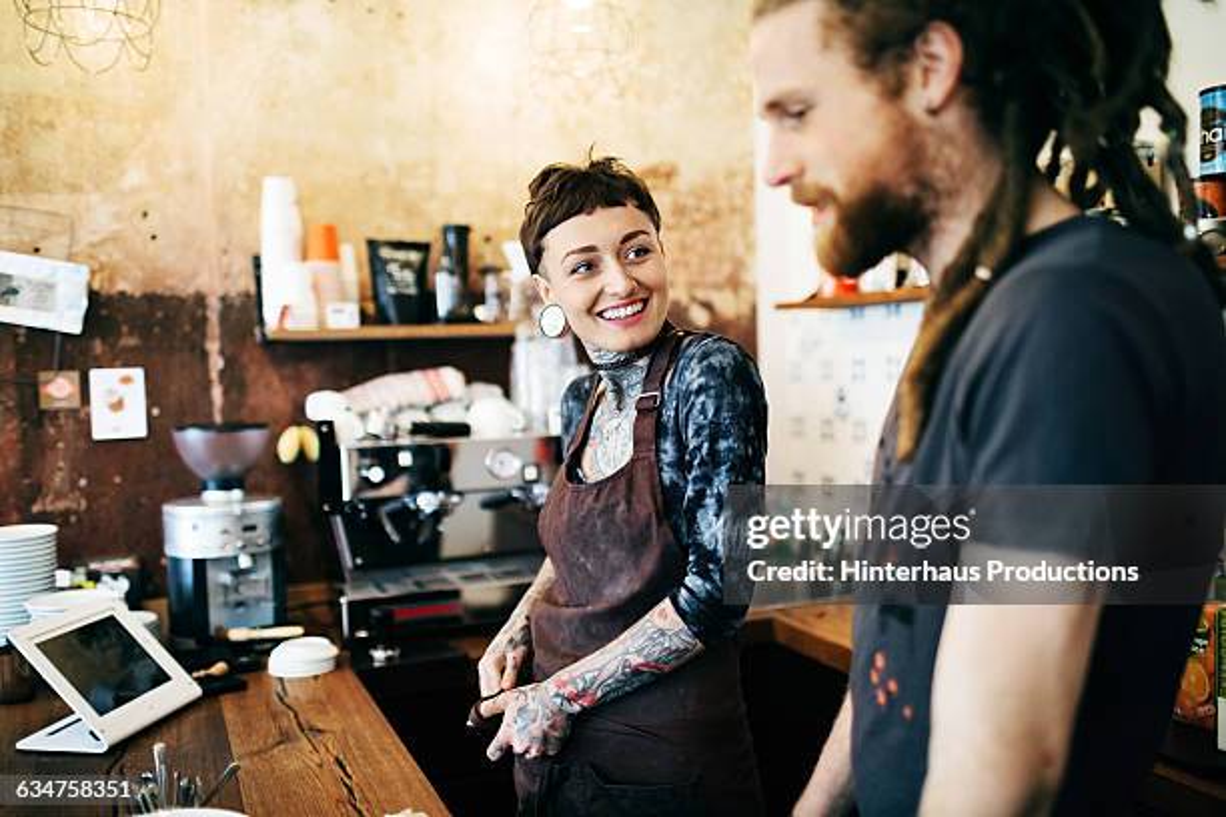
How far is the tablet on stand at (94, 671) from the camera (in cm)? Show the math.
Edge pixels: (10, 633), (202, 694)
Physical size ≈ 37.5 cm
Size in the image = √((202 - 10)² + (694 - 633)²) = 201 px
Focal length ≈ 1010 px
Depth = focal length · physical size / size in the image = 1010 · 37.5 / 201 = 188.4 cm
